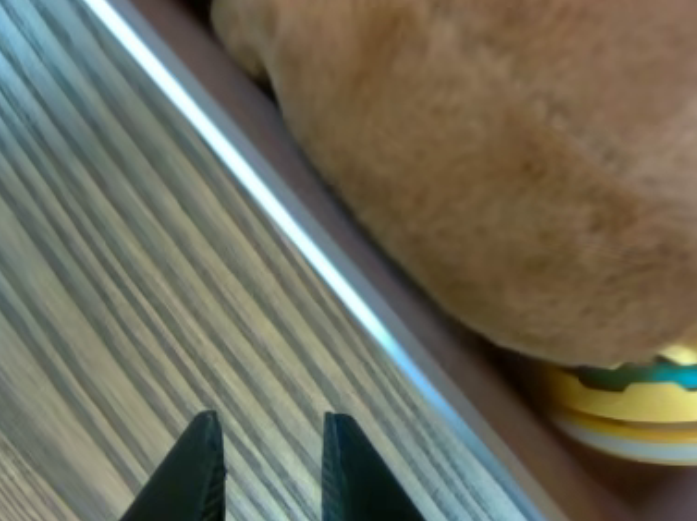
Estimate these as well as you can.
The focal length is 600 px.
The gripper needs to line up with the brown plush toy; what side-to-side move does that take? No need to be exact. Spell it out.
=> Right: three centimetres.
